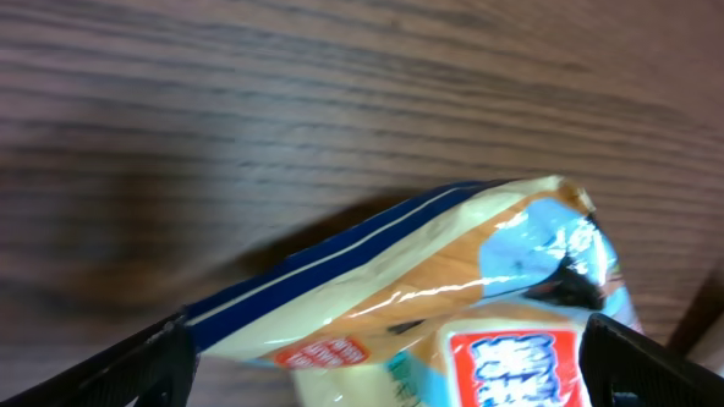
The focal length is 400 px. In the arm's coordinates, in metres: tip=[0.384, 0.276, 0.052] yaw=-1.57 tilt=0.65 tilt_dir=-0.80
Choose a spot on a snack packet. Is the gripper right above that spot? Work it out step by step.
Snack packet: pixel (465, 265)
Where the gripper would land: (364, 320)
Offset right in the picture: about 0.030 m
Offset up in the picture: about 0.013 m
Picture right, in the arm's axes = (cos(yaw), sin(yaw)) = (cos(-1.57), sin(-1.57)) = (0.001, -1.000)
Picture up, in the arm's axes = (-sin(yaw), cos(yaw)) = (1.000, 0.001)
Move = offset right * picture right + offset up * picture up = 0.030 * (0.001, -1.000) + 0.013 * (1.000, 0.001) = (0.013, -0.030) m
Goal = tip + move = (0.384, 0.276) + (0.013, -0.030) = (0.397, 0.246) m
Length of the move = sqrt(0.013^2 + (-0.030)^2) = 0.033 m
Lined up (within 0.02 m)? 0.033 >= 0.02, so no
